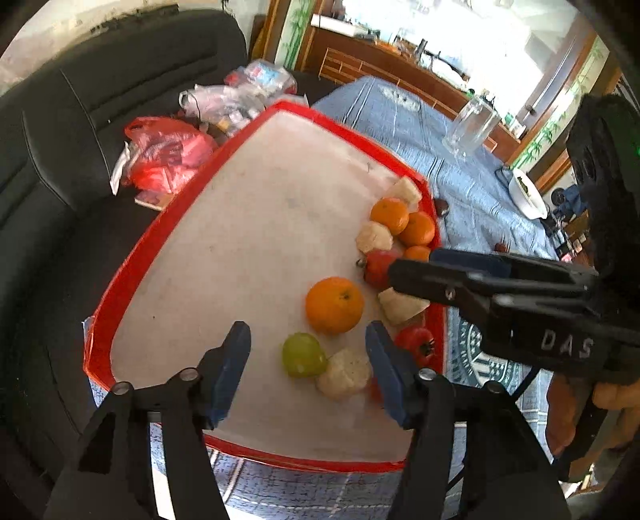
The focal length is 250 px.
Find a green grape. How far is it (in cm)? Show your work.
Location: (303, 354)
Edge pixels: (281, 355), (326, 355)
Apparent size = 326 - 281 = 45 px
Physical size ≈ 2.4 cm
Distance from the camera = focal length · physical size / apparent size = 250 · 2.4 / 45 = 13.3 cm
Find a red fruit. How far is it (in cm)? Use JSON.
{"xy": [376, 267], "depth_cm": 17.5}
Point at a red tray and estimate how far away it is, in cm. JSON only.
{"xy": [119, 288], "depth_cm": 9.8}
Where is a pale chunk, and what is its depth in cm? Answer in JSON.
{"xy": [345, 373], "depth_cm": 12.2}
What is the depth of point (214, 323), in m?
0.132
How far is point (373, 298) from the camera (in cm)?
18.2
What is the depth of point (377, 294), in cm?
18.5
